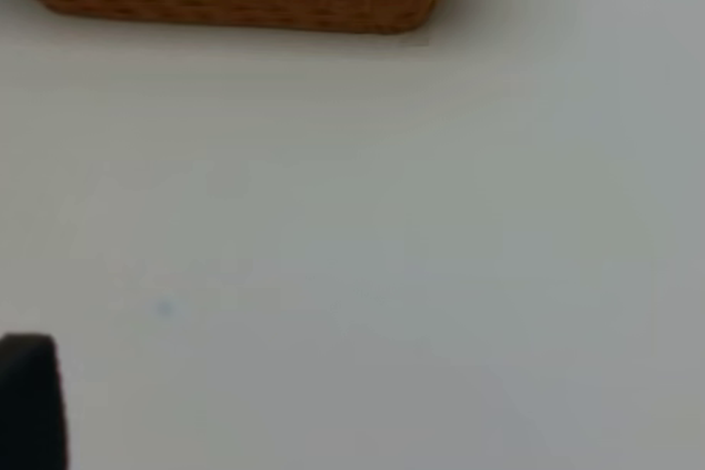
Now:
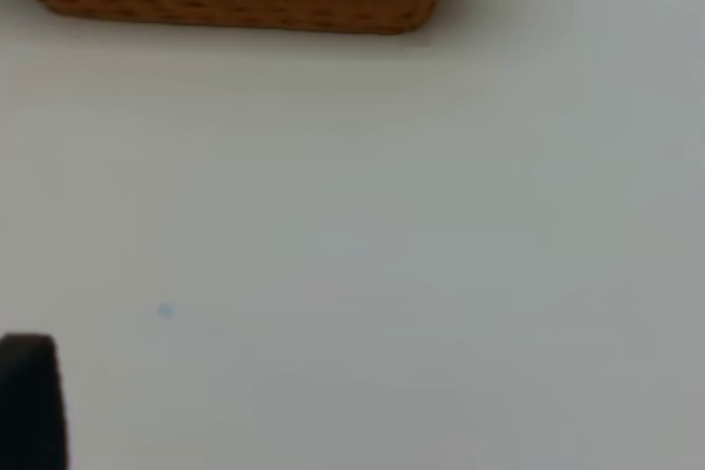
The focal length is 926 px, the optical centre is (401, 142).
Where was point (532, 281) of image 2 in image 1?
[532, 280]
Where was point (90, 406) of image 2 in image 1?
[87, 404]
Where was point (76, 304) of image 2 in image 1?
[74, 303]
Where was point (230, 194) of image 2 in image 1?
[229, 193]
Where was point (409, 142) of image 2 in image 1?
[409, 141]
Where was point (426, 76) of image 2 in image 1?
[426, 75]
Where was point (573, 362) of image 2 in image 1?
[572, 362]
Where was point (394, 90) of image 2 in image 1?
[393, 89]
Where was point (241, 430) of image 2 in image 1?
[239, 429]
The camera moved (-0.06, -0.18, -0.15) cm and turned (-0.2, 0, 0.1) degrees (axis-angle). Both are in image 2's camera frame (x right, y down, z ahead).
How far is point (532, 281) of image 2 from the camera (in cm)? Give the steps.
Match in image 1: (532, 280)
Lens distortion: small
With the camera's turn undone = (532, 280) rotated by (0.2, 0, -0.1) degrees = (532, 276)
Parallax in y = 276 − 281 = -5 px, too small to triangulate
Depth ≈ 43.8 cm
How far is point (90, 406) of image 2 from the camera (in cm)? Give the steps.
Match in image 1: (87, 404)
Lens distortion: small
With the camera's turn undone = (87, 404) rotated by (0.2, 0, -0.1) degrees = (88, 401)
Parallax in y = 401 − 406 = -5 px, too small to triangulate
Depth ≈ 39.4 cm
